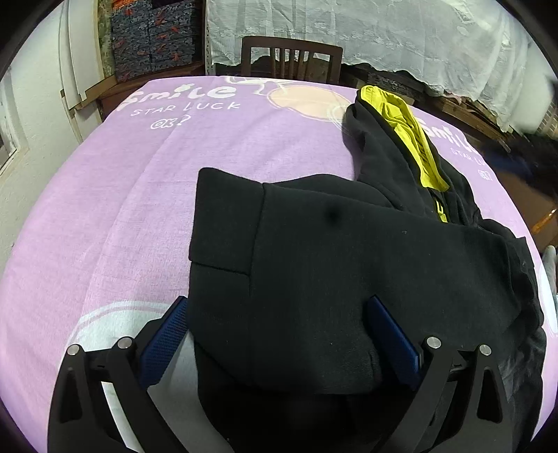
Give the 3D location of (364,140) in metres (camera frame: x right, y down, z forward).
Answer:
(0.091, -0.103, 0.200)

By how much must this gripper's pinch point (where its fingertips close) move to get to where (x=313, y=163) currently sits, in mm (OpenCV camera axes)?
(34, -108, 72)

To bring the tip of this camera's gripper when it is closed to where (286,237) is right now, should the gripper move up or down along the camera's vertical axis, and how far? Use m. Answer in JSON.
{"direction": "up", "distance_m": 0.035}

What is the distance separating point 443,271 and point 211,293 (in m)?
0.143

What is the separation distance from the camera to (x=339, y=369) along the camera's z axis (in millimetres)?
82

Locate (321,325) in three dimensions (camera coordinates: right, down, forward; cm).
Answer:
(1.9, 4.1, 9.4)

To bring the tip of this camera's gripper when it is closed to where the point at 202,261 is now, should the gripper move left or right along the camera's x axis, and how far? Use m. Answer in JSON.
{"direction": "left", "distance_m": 0.038}

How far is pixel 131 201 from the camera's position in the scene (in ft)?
0.505

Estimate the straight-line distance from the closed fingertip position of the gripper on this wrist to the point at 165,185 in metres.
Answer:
0.134

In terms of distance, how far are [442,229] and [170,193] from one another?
220 mm

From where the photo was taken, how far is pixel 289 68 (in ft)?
1.900

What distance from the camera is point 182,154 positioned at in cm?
19.5

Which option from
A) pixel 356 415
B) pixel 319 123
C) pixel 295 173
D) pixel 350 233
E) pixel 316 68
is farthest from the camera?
pixel 316 68

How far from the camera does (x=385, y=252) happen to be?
11.4 centimetres

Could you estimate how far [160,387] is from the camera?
3.29 inches

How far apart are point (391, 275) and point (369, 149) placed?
0.456 feet

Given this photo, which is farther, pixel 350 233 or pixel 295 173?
pixel 295 173

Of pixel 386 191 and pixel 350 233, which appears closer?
pixel 350 233

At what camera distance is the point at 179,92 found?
0.300 metres

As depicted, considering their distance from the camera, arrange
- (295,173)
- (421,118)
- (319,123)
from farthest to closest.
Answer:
(421,118), (319,123), (295,173)

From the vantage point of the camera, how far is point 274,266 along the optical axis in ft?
0.338

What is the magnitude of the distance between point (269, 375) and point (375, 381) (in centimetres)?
5.0

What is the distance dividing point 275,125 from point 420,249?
0.699 ft

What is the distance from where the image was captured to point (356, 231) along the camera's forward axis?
0.116 m

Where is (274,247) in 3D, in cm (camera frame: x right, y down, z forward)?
(-0.2, 0.5, 10.6)

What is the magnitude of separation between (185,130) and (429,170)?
30.2 cm

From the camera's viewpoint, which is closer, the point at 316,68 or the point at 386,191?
the point at 386,191
